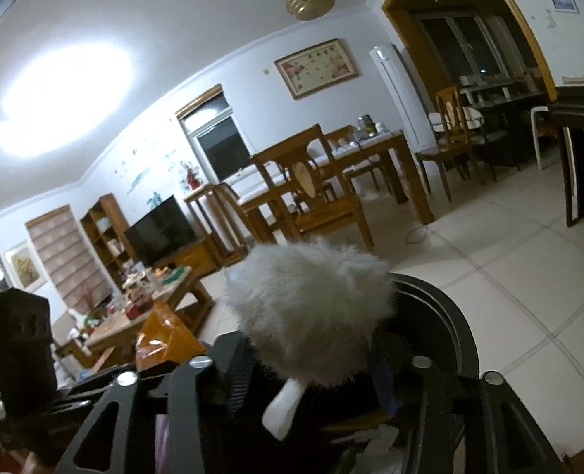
1.1 m — is the spot at [385, 65] closer than that to the camera?
[A] No [B] Yes
[A] No
dist the spot at [431, 176] to the spot at [176, 285]?
[A] 3.11 m [B] 2.16 m
[A] 3.11 m
How far away from the viewer does the spot at [167, 86] sit?
[A] 1.53 m [B] 0.80 m [C] 2.92 m
[C] 2.92 m
Taking 4 m as the threshold, is the spot at [176, 285] beyond it from the camera?
[A] Yes [B] No
[B] No
